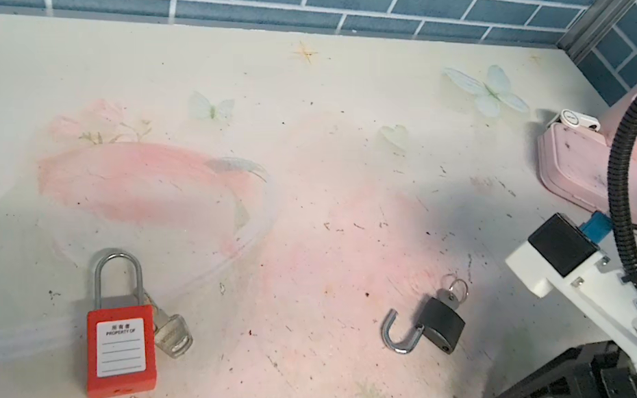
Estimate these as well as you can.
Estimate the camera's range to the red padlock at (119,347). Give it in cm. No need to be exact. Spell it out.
Twenty-seven centimetres

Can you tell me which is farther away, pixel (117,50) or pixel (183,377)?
Pixel (117,50)

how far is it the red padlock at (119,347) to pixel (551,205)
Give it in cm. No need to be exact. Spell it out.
Forty-five centimetres

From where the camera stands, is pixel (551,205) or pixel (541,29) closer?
Pixel (551,205)

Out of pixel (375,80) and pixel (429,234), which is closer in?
Pixel (429,234)

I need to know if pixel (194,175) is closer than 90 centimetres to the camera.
Yes

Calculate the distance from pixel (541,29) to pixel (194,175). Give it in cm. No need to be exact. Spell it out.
Sixty-two centimetres

